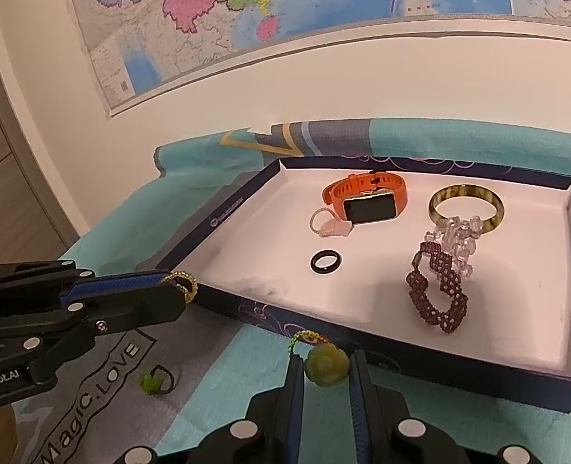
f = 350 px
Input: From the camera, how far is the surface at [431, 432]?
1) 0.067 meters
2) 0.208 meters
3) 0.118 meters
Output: 1)
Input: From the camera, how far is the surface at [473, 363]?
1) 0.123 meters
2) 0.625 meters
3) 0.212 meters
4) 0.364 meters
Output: 1)
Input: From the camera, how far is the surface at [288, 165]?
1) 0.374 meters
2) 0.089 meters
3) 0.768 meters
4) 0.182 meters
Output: 1)
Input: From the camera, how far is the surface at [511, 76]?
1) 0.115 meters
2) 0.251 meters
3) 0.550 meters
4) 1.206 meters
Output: 2)
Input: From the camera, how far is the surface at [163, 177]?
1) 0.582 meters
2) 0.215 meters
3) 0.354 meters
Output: 1)
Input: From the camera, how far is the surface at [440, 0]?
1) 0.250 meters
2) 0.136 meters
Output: 1)
